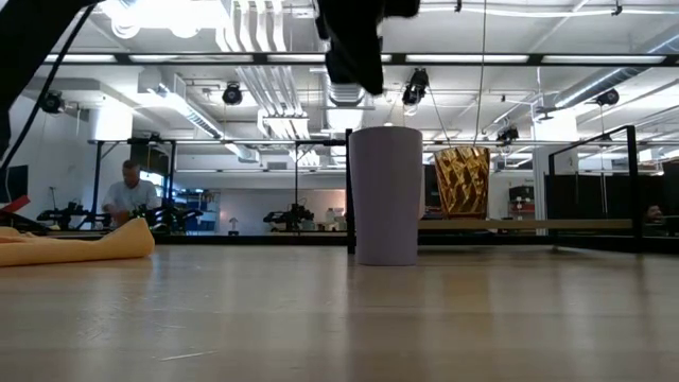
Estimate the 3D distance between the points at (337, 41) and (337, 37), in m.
0.006
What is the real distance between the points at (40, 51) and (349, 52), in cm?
35.7
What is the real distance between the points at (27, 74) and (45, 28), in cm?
5.7
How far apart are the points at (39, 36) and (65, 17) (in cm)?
3.5
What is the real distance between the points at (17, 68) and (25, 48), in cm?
2.4
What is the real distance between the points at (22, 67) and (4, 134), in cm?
7.8
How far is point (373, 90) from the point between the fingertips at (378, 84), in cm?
0.8
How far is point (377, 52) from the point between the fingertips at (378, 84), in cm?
2.8
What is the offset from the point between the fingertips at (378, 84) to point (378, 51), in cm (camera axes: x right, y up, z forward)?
-0.1, 2.7, -1.0
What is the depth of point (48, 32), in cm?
38.9
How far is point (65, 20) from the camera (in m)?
0.399
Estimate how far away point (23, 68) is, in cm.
38.7
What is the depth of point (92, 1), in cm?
41.0
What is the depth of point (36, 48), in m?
0.388
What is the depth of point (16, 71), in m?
0.382
